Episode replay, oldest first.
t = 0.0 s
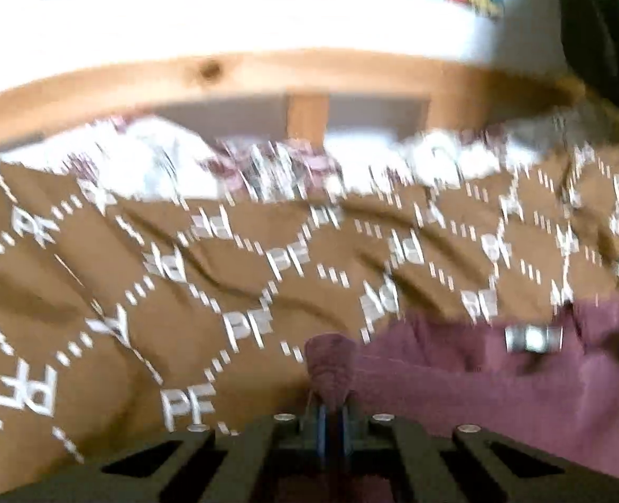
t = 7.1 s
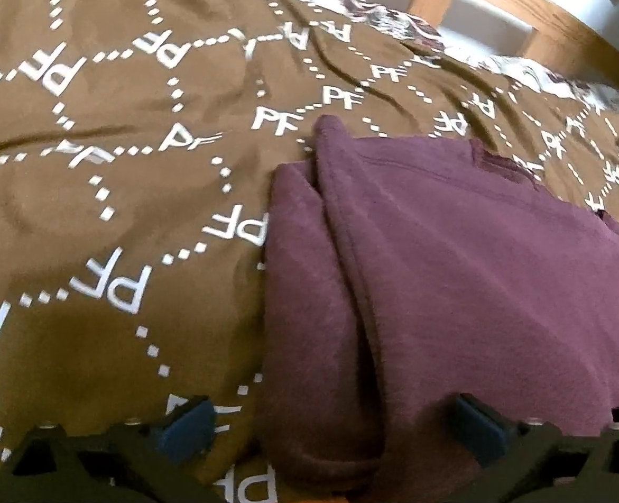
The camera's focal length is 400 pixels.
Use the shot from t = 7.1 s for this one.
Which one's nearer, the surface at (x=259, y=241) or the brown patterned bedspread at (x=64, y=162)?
brown patterned bedspread at (x=64, y=162)

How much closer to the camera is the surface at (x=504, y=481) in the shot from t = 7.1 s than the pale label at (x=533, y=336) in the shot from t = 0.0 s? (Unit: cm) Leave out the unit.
20

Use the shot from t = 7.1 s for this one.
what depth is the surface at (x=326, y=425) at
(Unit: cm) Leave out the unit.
13

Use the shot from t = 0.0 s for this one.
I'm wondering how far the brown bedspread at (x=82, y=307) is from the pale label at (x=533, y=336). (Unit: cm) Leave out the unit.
30

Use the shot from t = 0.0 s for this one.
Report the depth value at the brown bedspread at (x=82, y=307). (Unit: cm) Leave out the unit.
20

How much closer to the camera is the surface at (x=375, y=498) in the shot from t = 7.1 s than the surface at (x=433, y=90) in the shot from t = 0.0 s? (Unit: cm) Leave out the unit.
34

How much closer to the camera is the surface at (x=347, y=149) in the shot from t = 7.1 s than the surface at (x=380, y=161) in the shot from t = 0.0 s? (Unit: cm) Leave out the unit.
21

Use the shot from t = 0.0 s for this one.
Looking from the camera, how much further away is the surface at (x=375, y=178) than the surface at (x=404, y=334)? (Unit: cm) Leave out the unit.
17

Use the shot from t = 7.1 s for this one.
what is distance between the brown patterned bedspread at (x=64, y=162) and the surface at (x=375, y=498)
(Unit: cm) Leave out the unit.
19

